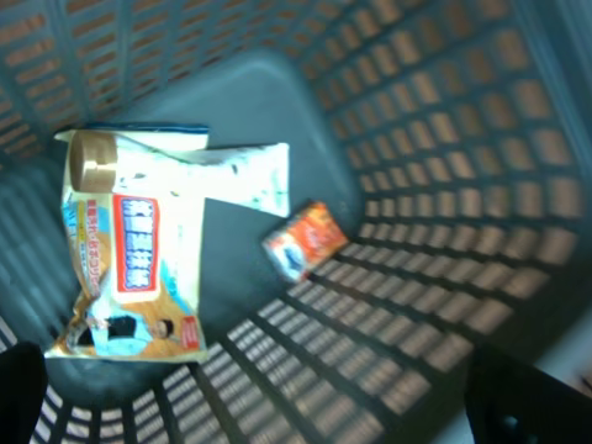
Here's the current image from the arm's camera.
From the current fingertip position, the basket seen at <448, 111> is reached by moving 15.6 centimeters to the right, 1.4 centimeters up and 24.7 centimeters forward.
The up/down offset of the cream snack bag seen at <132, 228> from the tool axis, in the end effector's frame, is 8.1 centimeters down.
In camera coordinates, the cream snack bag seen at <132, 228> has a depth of 33.8 centimeters.
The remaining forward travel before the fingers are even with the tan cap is 22.7 centimeters.
